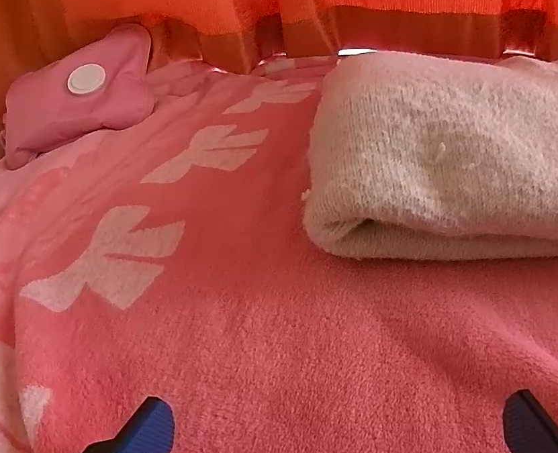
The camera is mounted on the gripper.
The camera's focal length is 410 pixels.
- ok so the spot at pixel (179, 74) and the spot at pixel (225, 365), which one is further away from the camera in this shot
- Probably the spot at pixel (179, 74).
- Depth comparison between the spot at pixel (211, 312) and the spot at pixel (76, 57): which is farther?
- The spot at pixel (76, 57) is further away.
- Would you say the spot at pixel (236, 169) or the spot at pixel (13, 70) is farther from the camera?
- The spot at pixel (13, 70) is the more distant one.
- How far is it from the spot at pixel (76, 57) over to the spot at pixel (260, 309)?
- About 46.8 cm apart.
- Estimate how far from the lens the spot at pixel (260, 309) is.
- The depth is 18.0 cm.
- Give me the direct distance from the spot at pixel (236, 169) to the spot at pixel (211, 312).
- They're about 14.9 cm apart.
